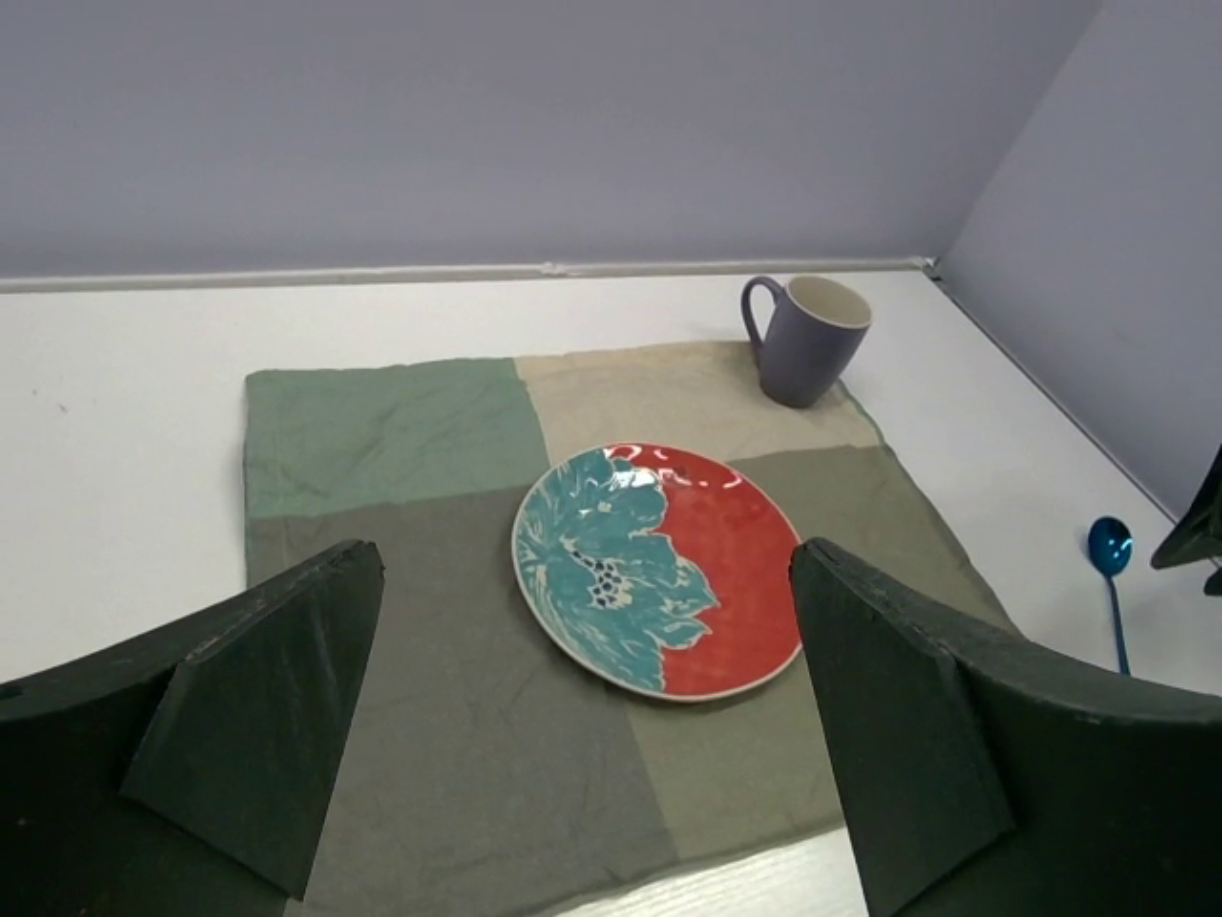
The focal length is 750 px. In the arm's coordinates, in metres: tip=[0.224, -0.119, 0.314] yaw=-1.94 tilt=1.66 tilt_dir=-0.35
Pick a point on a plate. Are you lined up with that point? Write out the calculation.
Plate: pixel (652, 554)
Where the gripper would land if it went straight down: below the picture
Offset right in the picture ≈ 0.094 m
Offset up in the picture ≈ 0.238 m
Picture right, in the arm's axes = (cos(yaw), sin(yaw)) = (cos(-1.94), sin(-1.94)) = (-0.361, -0.933)
Picture up, in the arm's axes = (-sin(yaw), cos(yaw)) = (0.933, -0.361)
Move = offset right · picture right + offset up · picture up = 0.094 · (-0.361, -0.933) + 0.238 · (0.933, -0.361) = (0.188, -0.174) m
Goal = tip + move = (0.224, -0.119) + (0.188, -0.174) = (0.412, -0.293) m
Distance to move = √(0.188² + (-0.174)²) = 0.256 m
Lined up (within 0.02 m)? 0.256 ≥ 0.02, so no
